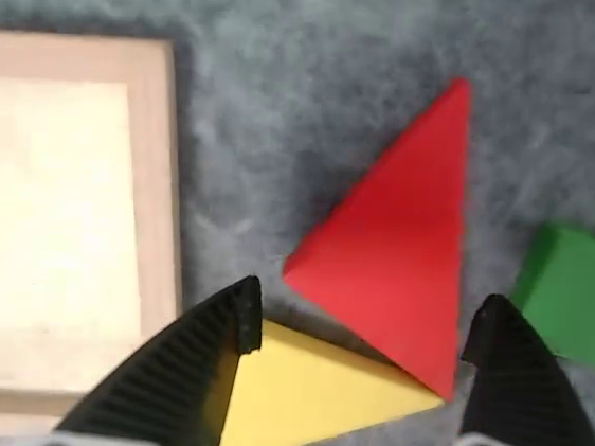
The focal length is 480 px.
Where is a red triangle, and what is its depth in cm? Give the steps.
Position in the image: (378, 265)
Endpoints: (312, 231), (459, 239)
Apparent size = sqrt((459 - 312)**2 + (239 - 231)**2) = 147 px
True size ~ 3.9 cm
Depth = focal length * true size / apparent size = 480 * 3.9 / 147 = 12.7 cm
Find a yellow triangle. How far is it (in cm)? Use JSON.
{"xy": [305, 391], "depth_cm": 14.9}
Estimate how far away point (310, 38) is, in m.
0.120
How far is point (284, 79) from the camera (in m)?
0.124
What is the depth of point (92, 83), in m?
0.122
